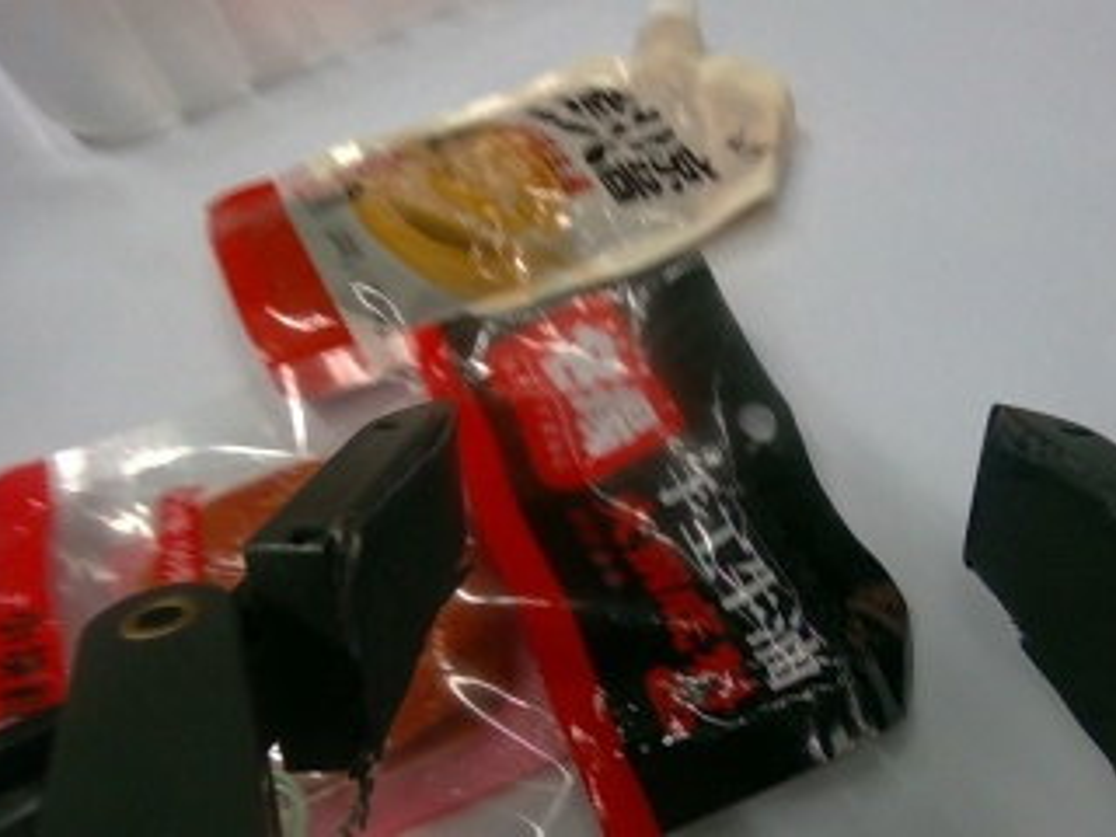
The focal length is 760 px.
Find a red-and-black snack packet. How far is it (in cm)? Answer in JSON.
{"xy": [716, 615], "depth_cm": 12.8}
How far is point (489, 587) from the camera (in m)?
0.13
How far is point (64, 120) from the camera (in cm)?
23.5
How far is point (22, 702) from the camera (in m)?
0.12
